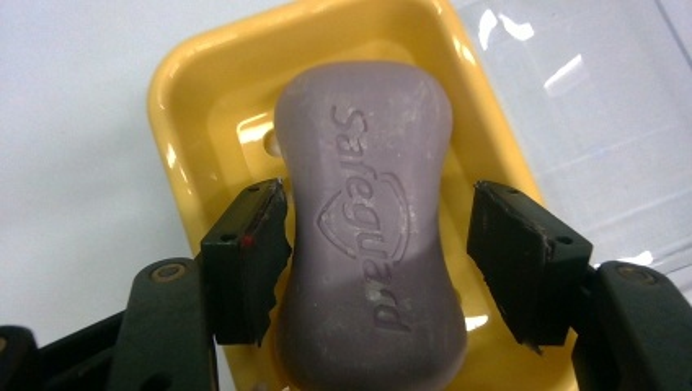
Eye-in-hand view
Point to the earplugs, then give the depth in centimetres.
I don't see any earplugs in this image.
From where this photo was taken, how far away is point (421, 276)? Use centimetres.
About 7.8 cm
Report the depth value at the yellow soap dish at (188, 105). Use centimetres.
About 10.7 cm
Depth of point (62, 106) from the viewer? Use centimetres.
About 13.7 cm
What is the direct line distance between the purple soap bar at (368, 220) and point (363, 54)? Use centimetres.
About 7.0 cm
